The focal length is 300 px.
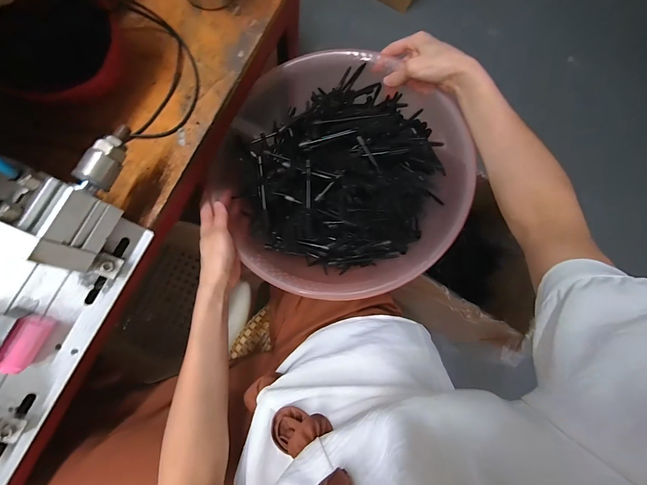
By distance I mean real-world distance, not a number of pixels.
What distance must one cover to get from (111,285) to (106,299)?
0.048ft

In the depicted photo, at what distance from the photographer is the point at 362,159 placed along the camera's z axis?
1.258 ft

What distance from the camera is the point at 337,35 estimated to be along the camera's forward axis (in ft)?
4.653

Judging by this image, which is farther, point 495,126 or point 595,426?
point 495,126

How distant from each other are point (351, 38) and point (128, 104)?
1383mm

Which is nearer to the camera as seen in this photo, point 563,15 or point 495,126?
point 495,126

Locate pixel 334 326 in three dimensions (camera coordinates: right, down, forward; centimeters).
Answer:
(1.5, 12.3, 43.8)

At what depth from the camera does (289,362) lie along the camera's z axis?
40.5 cm

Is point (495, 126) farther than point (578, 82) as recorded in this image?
No

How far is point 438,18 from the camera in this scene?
1663 millimetres

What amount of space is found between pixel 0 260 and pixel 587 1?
76.44 inches

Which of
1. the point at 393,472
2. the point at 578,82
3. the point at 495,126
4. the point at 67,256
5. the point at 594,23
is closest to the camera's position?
the point at 393,472

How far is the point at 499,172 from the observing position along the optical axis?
373 mm

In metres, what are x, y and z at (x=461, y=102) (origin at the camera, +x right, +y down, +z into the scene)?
(0.178, -0.180, 0.391)

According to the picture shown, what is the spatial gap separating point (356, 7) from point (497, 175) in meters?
1.328

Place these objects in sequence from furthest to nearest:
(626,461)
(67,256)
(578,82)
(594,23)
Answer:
(578,82), (594,23), (67,256), (626,461)

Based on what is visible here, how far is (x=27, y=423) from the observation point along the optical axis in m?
0.287

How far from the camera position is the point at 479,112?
0.377 m

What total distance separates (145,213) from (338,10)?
1.422 meters

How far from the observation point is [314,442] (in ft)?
0.946

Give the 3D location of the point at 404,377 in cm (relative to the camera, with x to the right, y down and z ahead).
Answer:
(9.8, 16.3, 36.5)

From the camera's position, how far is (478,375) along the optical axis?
790 millimetres

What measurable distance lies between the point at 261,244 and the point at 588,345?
1.233 feet
